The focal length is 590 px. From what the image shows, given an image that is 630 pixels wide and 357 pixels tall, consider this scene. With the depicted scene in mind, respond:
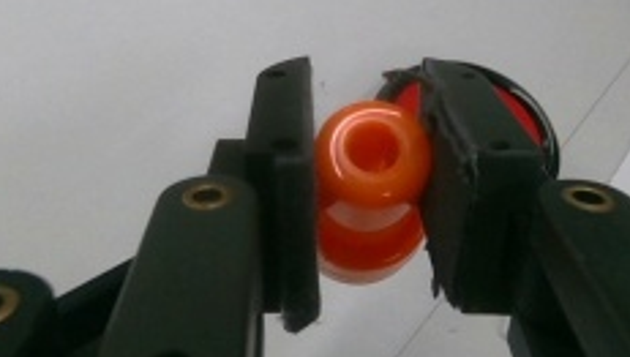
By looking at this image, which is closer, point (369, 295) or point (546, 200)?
point (546, 200)

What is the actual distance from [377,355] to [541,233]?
0.109 metres

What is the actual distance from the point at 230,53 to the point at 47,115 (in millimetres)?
70

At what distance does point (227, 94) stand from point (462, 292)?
5.91 inches

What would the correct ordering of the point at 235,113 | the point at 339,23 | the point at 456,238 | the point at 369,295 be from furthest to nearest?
the point at 339,23 > the point at 235,113 > the point at 369,295 > the point at 456,238

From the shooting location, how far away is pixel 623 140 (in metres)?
0.230

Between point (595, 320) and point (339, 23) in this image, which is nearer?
point (595, 320)

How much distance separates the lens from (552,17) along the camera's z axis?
26.4 cm

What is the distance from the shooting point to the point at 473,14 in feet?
0.849

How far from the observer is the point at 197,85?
0.725 feet

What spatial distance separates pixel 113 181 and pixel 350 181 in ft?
0.391

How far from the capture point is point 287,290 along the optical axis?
0.288ft

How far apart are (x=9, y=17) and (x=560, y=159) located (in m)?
0.214

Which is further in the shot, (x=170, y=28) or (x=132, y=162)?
(x=170, y=28)

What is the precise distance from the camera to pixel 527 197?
0.276ft

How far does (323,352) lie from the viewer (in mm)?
174

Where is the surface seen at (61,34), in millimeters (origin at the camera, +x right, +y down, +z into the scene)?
(-97, -55, 227)

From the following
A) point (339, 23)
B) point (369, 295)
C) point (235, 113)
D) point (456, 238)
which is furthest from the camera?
point (339, 23)

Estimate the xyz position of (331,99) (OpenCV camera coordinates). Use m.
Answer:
(0.006, -0.030, 0.225)

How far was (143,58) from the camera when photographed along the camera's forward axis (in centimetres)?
22.5

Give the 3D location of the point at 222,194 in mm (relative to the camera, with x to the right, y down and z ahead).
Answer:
(-12, 2, 80)

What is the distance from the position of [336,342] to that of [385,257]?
75 mm

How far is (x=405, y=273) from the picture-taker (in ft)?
0.624
